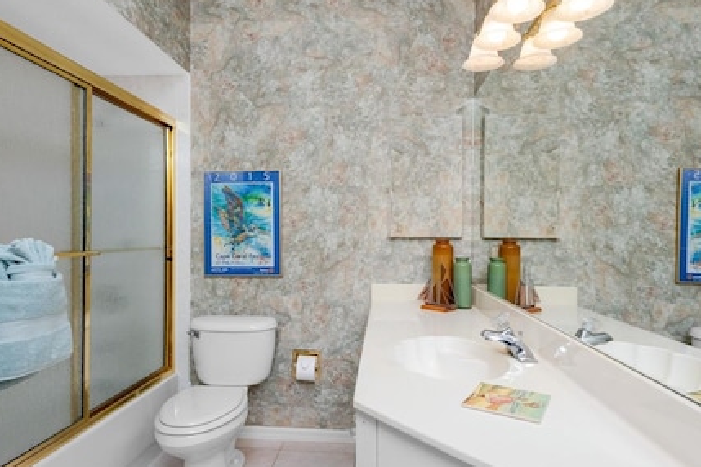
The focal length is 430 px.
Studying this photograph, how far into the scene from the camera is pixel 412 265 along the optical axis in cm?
233

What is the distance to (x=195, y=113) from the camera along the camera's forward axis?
2398 millimetres

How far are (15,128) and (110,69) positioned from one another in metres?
1.11

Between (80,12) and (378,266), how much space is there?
1.79 m

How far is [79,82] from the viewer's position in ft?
5.58

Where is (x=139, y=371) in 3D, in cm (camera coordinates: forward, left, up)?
(215, 109, -71)

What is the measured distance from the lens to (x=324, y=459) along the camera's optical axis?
7.24ft

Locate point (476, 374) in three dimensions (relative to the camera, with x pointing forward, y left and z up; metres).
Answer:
(1.33, -0.38, -0.43)

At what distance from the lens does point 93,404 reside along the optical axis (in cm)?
181

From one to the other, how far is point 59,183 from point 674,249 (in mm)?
1945

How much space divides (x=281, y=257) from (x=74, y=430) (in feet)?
3.95

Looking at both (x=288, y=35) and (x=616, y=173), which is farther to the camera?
(x=288, y=35)

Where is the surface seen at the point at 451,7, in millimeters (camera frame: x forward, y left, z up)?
(2332, -538, 1214)

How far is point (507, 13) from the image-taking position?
157 cm

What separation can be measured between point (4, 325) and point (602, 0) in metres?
1.82

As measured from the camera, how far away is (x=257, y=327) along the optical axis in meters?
2.19

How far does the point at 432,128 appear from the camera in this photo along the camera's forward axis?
2324 mm

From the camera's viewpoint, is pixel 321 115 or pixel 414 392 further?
pixel 321 115

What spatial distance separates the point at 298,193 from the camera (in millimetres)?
2348

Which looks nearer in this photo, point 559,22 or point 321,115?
point 559,22

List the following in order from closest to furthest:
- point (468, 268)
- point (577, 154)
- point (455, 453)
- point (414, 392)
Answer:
point (455, 453) → point (414, 392) → point (577, 154) → point (468, 268)

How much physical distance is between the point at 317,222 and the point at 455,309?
2.77ft

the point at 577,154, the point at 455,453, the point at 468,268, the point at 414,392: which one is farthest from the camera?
the point at 468,268
